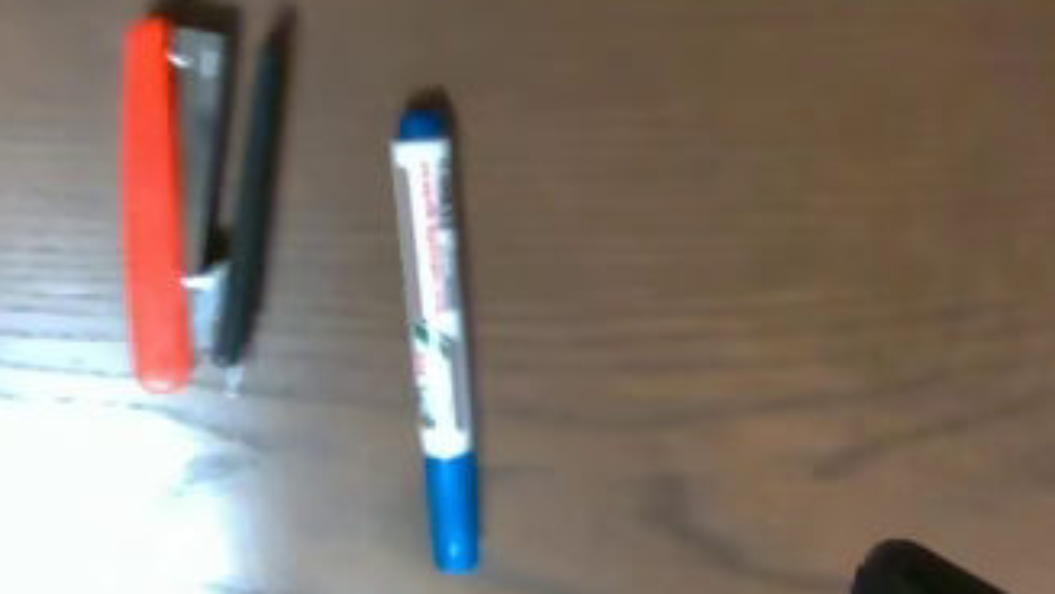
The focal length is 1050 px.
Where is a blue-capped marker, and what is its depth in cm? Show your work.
Position in the image: (424, 198)
Edge pixels: (417, 107), (463, 570)
Span in pixels = √((463 − 417)² + (570 − 107)²) = 465 px
Physical span ≈ 14.0 cm
Depth = focal length × physical span ÷ span in pixels = 1050 × 14.0 ÷ 465 = 31.6 cm
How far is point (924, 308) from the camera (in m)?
0.323
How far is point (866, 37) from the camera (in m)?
0.306
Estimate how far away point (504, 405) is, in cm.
32.3
